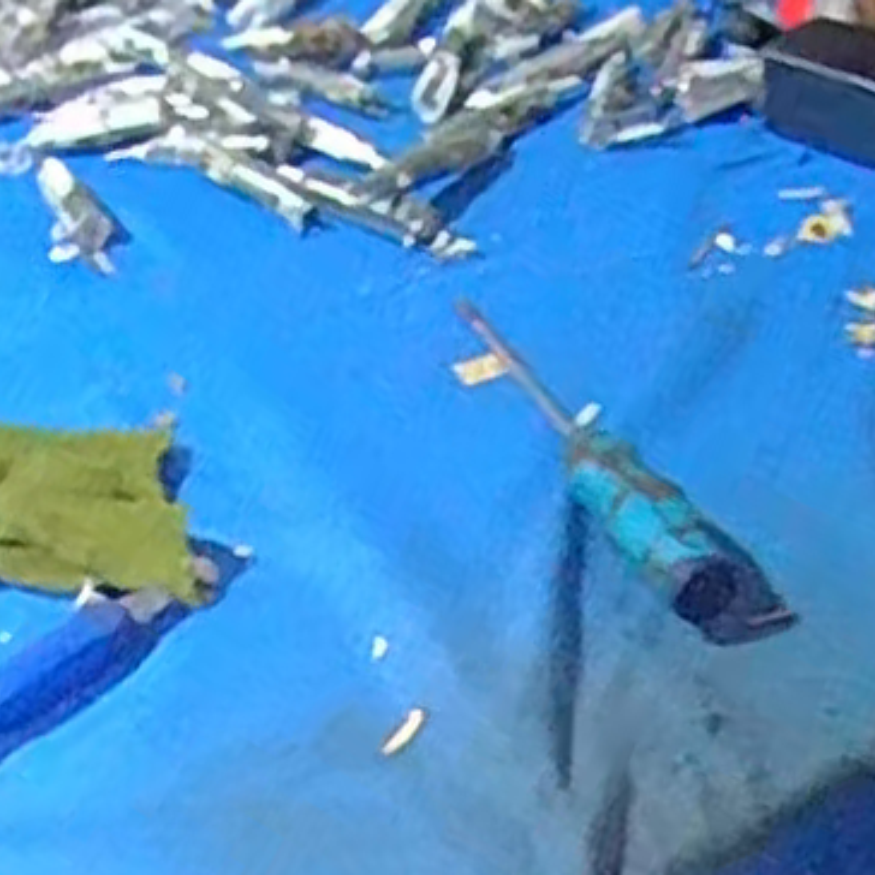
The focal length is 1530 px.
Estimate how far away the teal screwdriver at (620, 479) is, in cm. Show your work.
Edges: (456, 304), (782, 630)
Actual span parallel to the image plane: about 17.9 cm
Span in pixels = sqrt((782 - 456)^2 + (630 - 304)^2) = 461 px
Depth = focal length * actual span / span in pixels = 1530 * 17.9 / 461 = 59.4 cm
